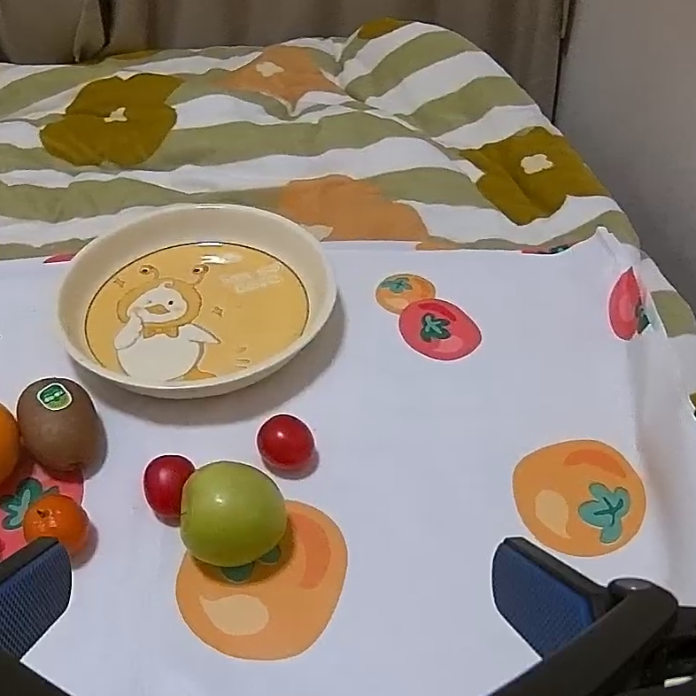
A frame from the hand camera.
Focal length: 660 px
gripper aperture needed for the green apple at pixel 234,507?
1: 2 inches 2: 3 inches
1
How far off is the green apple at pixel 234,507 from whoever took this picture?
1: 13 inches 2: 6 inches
1
